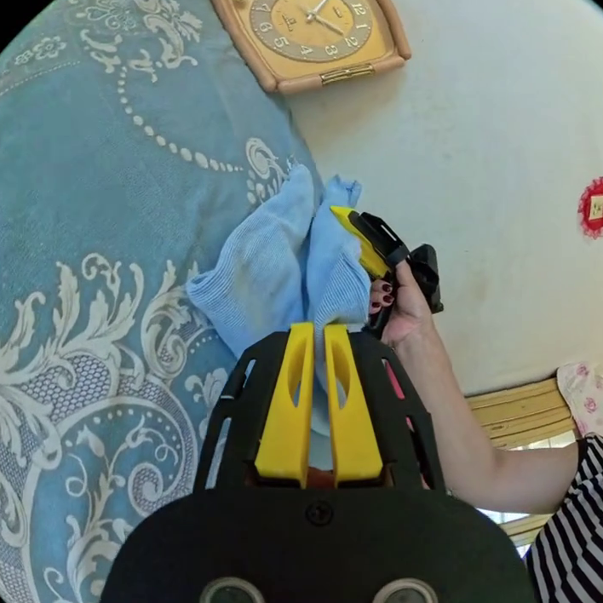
<question>How much is the distance from the surface at (x=465, y=386) to the surface at (x=169, y=311)? (in centimeters)</question>
<answer>around 203.2 cm</answer>
<question>How much is the distance from the surface at (x=155, y=364) to the surface at (x=528, y=341)? (in centimeters)</question>
<answer>around 181.8 cm</answer>
<question>How much is the distance from the surface at (x=310, y=511) to the surface at (x=254, y=415)? (in centimeters)</question>
<answer>around 3.7 cm</answer>
<question>What is the distance between the camera and the surface at (x=169, y=311)? (in centimeters)</question>
<answer>around 16.3 cm</answer>
<question>Is the camera more than 3 cm away from the surface at (x=254, y=415)? (yes/no)</question>
<answer>yes</answer>
<question>Is the surface at (x=155, y=364) at less than 6 cm from the camera? (yes/no)</question>
<answer>no</answer>
<question>Give me the range from the camera to the surface at (x=153, y=346). (in centimeters)</question>
<answer>around 14.3 cm</answer>
